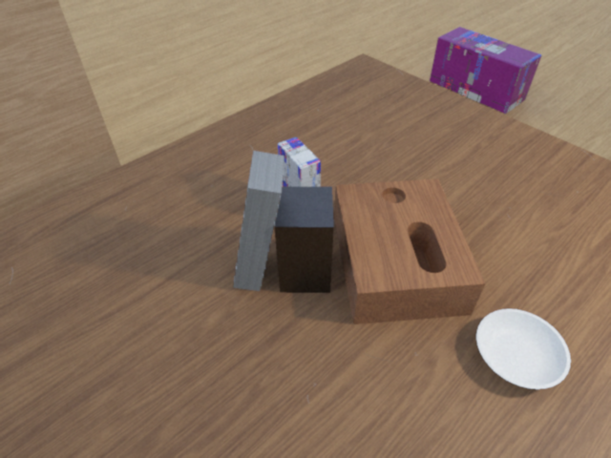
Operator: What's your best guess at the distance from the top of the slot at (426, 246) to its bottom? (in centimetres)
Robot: 4.8
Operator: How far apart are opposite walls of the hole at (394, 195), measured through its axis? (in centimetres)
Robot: 3.0
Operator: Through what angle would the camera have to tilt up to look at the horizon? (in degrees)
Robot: 46
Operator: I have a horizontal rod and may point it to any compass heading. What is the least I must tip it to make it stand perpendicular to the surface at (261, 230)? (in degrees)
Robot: 0
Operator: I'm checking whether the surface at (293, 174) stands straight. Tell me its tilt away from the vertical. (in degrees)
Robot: 0
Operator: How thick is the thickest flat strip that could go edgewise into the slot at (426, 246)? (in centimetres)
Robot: 3.2
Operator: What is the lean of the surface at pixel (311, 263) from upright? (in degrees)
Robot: 0
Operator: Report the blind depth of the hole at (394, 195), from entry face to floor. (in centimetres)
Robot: 1.0
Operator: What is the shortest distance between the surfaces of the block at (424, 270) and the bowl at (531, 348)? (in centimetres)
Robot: 1.7
